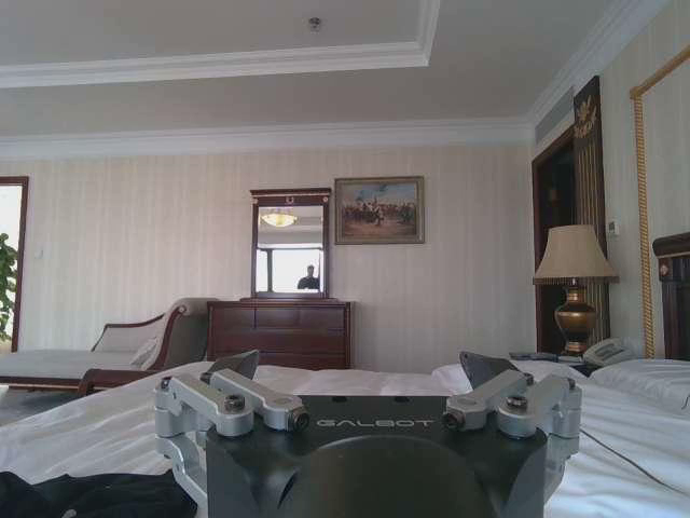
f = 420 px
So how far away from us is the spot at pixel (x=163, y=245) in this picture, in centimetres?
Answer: approx. 393.3cm
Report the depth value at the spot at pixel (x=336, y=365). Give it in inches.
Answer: approx. 126.4in
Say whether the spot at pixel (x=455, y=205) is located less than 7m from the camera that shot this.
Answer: yes
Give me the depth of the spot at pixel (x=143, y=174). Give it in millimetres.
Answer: approx. 4007mm
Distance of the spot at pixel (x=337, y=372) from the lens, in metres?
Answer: approx. 1.700m
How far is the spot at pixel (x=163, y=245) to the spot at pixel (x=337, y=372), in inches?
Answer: approx. 111.6in
